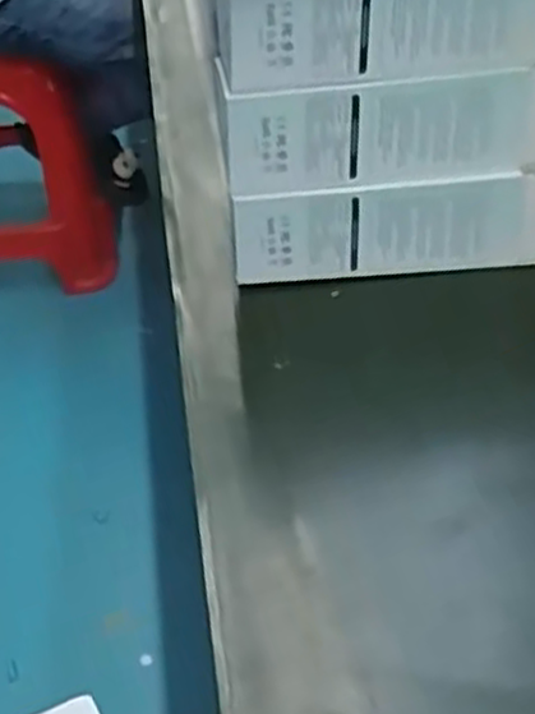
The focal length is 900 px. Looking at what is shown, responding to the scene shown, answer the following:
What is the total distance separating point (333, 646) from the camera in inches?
14.73

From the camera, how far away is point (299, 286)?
1.756ft

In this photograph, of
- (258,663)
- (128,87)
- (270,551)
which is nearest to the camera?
(258,663)

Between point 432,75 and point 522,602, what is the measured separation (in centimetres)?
26.0

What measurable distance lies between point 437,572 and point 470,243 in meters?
0.212

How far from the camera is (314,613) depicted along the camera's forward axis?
15.15 inches

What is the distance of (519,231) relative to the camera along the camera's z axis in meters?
0.530

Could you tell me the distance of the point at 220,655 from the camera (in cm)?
37.4

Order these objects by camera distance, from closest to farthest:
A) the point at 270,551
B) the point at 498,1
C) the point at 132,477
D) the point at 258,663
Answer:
the point at 258,663
the point at 270,551
the point at 498,1
the point at 132,477

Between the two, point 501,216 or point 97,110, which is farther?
point 97,110

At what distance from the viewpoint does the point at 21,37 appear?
1.292 metres

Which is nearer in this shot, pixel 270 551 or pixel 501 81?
pixel 270 551

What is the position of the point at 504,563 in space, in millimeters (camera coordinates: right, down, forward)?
(99, 86, 400)

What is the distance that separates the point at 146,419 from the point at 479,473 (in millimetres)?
1212

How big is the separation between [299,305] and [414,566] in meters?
0.181

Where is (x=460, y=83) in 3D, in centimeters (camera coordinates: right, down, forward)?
(10.1, -14.5, 47.8)

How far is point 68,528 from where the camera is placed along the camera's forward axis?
1.660 metres

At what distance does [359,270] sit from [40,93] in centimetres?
107.8

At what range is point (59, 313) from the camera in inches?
65.40

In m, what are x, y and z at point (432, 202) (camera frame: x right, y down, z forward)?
(0.092, -0.088, 0.513)

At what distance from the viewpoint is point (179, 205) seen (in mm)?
609

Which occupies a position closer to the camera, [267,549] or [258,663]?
[258,663]

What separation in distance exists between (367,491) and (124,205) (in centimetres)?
130.7
